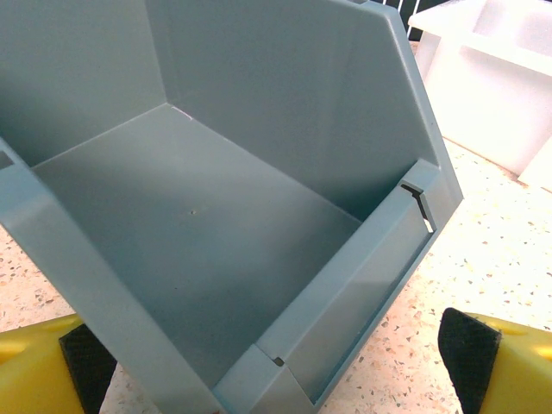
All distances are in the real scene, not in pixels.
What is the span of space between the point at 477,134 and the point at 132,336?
0.268m

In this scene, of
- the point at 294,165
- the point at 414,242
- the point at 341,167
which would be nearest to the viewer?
the point at 414,242

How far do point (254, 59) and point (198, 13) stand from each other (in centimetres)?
4.8

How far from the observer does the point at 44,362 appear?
0.064 m

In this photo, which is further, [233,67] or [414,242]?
[233,67]

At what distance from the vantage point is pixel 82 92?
0.763 feet

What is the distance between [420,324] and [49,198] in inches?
6.58

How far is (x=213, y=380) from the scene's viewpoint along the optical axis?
0.484 ft

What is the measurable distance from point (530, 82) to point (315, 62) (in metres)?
0.144

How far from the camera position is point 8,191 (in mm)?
63

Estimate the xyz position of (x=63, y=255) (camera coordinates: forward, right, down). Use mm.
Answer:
(64, -41, 9)

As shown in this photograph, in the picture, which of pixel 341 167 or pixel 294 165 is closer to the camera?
pixel 341 167

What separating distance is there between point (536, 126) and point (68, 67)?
12.15 inches

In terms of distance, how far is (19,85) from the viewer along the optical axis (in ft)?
0.667

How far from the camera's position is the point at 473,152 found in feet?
0.853

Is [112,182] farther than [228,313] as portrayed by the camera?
Yes

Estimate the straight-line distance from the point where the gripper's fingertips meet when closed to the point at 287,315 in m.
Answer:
0.015

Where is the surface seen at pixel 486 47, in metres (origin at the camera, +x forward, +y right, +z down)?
(0.211, 0.134, -0.101)

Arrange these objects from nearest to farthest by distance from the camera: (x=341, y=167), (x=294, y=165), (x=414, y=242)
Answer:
(x=414, y=242) → (x=341, y=167) → (x=294, y=165)

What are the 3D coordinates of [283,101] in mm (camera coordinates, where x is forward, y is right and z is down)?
(195, 4, -61)

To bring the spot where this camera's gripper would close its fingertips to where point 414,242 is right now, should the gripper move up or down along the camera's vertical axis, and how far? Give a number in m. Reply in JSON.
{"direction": "up", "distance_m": 0.019}

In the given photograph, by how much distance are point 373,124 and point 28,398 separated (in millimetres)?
157

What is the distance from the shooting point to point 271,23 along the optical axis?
17.0 cm

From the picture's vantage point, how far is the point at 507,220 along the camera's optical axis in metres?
0.215

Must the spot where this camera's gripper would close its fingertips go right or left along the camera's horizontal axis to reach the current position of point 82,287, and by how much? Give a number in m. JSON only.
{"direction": "left", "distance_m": 0.039}

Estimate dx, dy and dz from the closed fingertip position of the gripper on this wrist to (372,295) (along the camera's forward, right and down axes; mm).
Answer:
(34, 35, -1)

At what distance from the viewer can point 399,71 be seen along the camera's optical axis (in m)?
0.141
